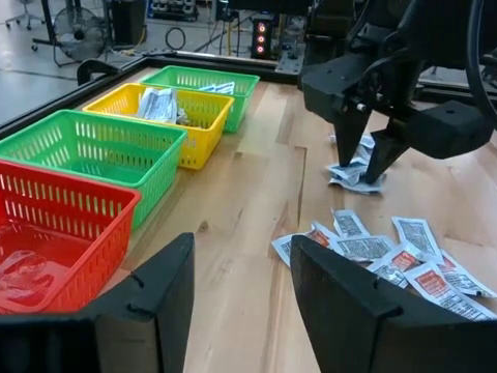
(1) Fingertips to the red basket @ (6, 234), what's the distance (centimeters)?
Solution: Approx. 27.4 cm
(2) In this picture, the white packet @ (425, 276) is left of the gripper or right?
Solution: Right
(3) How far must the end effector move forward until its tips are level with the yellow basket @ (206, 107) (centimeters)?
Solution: Approx. 39.9 cm
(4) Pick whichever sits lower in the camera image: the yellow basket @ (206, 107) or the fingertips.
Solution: The fingertips
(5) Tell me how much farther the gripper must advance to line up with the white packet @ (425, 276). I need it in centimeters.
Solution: Approx. 13.9 cm
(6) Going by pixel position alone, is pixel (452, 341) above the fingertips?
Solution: No
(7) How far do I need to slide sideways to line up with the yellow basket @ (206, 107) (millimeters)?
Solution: Left 24 mm
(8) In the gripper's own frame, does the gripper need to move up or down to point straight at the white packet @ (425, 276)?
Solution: Down
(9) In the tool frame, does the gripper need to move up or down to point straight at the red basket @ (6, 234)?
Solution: Down
